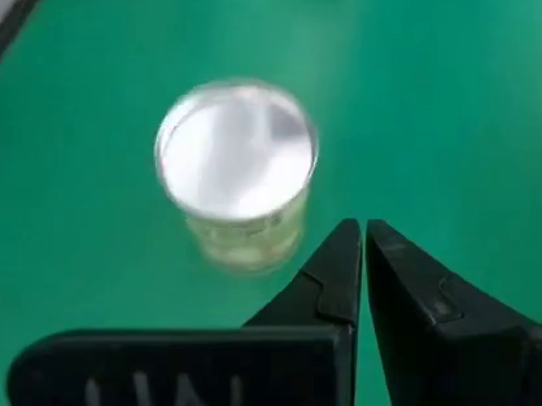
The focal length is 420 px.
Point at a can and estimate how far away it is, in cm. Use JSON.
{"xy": [236, 142], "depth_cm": 17.6}
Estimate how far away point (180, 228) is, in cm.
25.5
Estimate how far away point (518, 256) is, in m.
0.27
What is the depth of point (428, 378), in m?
0.06
